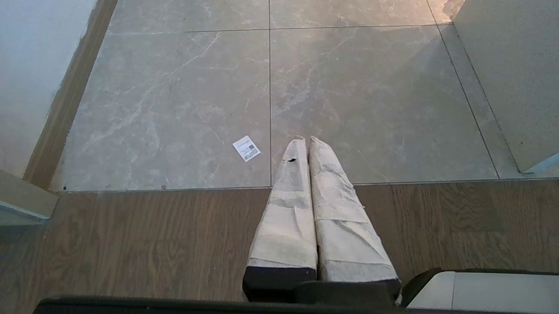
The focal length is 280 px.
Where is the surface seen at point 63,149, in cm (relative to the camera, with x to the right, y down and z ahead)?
(-63.2, -3.3, 82.8)

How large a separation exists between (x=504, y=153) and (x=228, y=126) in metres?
0.807

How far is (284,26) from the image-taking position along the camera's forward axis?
42.13 inches

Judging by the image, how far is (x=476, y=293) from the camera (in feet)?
1.350

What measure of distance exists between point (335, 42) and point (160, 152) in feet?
2.337

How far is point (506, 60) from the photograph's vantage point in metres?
0.805

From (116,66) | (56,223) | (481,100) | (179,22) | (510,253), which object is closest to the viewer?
(510,253)

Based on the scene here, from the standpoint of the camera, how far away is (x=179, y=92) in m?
0.929

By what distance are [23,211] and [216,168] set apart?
466 millimetres

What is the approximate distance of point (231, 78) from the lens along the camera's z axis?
95.6cm

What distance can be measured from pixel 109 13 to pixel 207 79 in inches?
21.19

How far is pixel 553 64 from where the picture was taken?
668mm

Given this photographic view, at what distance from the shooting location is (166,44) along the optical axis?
103.8 centimetres

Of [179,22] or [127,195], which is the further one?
[179,22]

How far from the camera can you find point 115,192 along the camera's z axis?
0.764m

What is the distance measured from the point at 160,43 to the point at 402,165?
3.066 feet

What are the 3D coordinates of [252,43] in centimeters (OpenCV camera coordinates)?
(-9.5, -42.8, 103.1)

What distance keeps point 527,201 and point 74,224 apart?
119.0 centimetres

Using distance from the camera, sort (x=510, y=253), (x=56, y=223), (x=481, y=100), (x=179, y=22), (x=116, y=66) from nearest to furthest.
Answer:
(x=510, y=253) → (x=56, y=223) → (x=481, y=100) → (x=116, y=66) → (x=179, y=22)

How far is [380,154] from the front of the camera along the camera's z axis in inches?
31.88

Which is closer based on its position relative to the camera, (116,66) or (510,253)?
(510,253)

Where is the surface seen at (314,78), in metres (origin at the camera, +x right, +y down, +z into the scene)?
(0.120, -0.276, 0.947)

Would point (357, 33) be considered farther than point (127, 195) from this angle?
Yes
